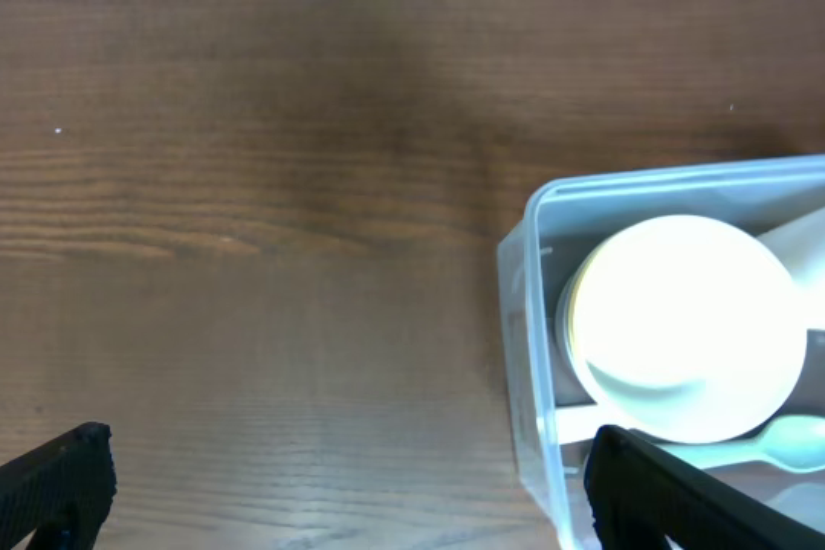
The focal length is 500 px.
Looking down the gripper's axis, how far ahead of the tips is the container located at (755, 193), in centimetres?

17.2

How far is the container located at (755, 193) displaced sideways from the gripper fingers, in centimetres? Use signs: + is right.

+21.0

